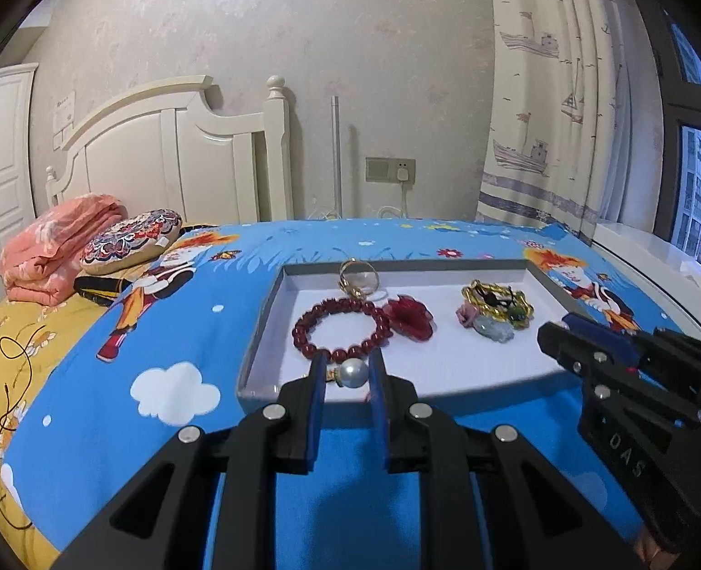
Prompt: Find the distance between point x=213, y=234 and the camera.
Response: 463 mm

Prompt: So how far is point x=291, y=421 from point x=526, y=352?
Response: 210 mm

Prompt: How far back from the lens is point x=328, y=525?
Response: 100 mm

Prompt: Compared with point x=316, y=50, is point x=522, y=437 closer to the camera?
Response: yes

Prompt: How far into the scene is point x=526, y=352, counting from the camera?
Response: 201 mm

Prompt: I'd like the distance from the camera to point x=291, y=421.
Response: 75 mm

